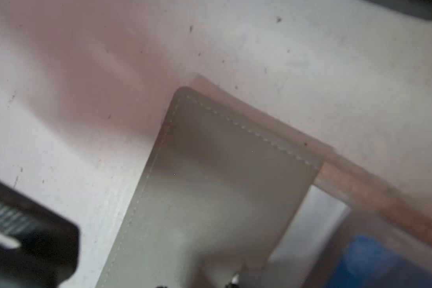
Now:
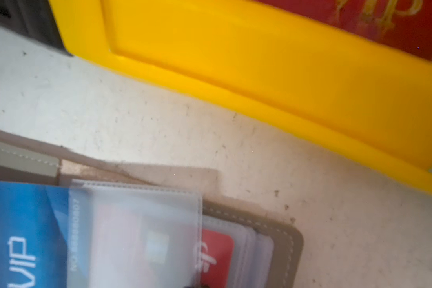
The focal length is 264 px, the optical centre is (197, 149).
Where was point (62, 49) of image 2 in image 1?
out of view
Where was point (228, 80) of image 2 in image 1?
out of view
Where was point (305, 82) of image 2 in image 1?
out of view
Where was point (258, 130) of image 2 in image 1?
out of view
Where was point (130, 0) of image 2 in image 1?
out of view
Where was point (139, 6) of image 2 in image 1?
out of view
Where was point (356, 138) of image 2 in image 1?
out of view
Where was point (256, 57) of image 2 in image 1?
out of view
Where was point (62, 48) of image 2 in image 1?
out of view
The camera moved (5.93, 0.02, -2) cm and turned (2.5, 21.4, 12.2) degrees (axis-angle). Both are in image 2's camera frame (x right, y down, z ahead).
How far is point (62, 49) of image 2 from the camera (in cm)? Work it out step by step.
In image 1: out of view, so can't triangulate
Depth ~ 8.1 cm
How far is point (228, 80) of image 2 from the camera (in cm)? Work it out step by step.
In image 1: out of view, so can't triangulate
Depth ~ 6.9 cm
